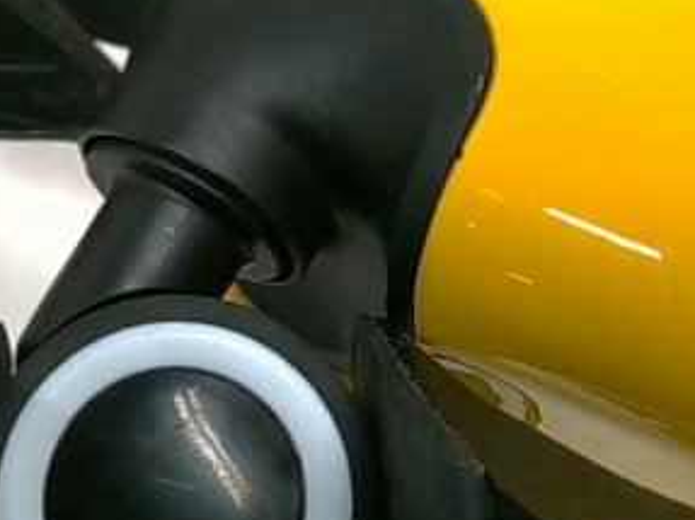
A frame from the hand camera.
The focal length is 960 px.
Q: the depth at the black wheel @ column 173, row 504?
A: Roughly 116 millimeters.
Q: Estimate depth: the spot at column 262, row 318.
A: Roughly 125 millimeters.
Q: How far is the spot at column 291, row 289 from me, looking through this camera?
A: Roughly 165 millimeters.
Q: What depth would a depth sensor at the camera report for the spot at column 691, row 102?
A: Roughly 125 millimeters.
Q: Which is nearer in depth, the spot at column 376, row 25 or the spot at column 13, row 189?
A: The spot at column 376, row 25.
